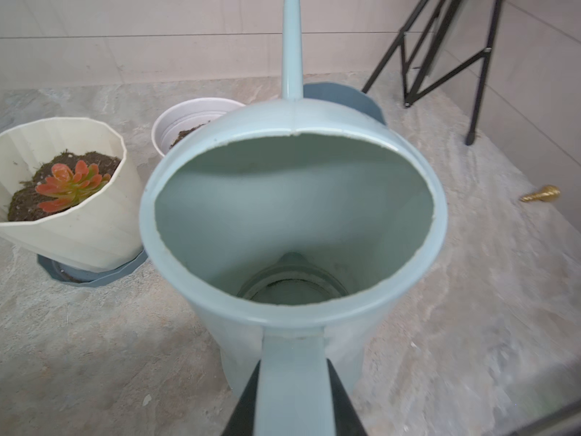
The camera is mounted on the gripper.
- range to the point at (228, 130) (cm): 8
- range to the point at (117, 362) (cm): 26
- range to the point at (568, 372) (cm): 28
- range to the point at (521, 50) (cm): 55
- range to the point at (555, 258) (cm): 36
